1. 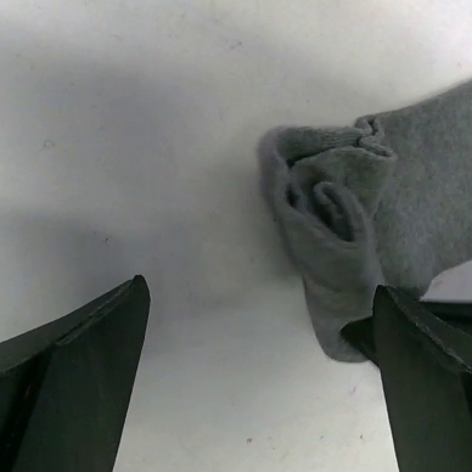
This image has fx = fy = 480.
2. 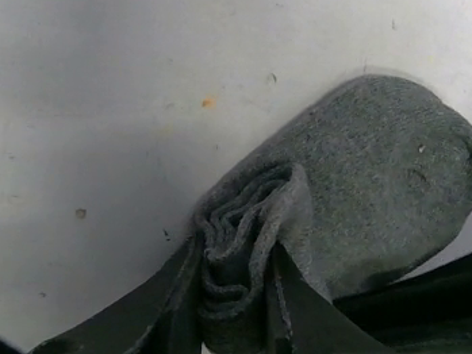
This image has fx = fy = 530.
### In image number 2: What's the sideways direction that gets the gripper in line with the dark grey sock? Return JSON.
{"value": "right"}

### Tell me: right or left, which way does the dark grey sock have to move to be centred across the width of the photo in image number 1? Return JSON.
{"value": "left"}

